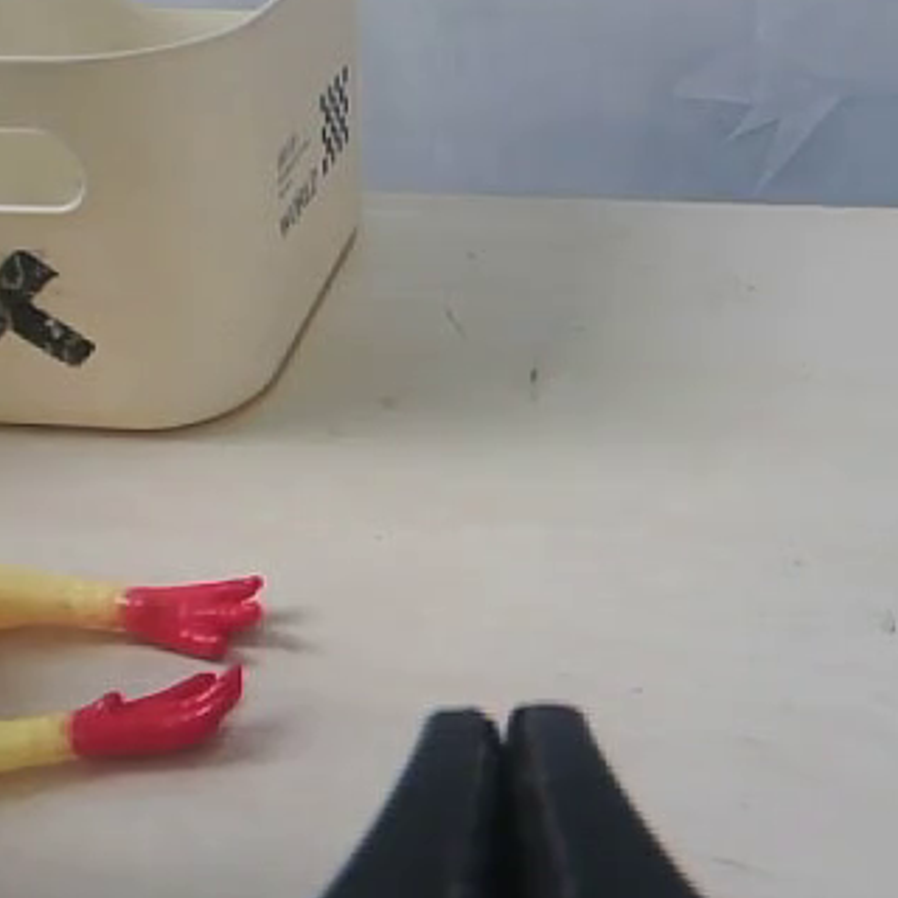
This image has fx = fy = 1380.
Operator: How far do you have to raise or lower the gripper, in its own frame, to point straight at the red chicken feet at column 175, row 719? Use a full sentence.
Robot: For the arm to point straight at the red chicken feet at column 175, row 719, its up/down shift in gripper coordinates is 12.5cm down.
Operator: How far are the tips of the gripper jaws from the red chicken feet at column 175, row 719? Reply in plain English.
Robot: Straight-line range from the fingertips to the red chicken feet at column 175, row 719: 26.3cm.
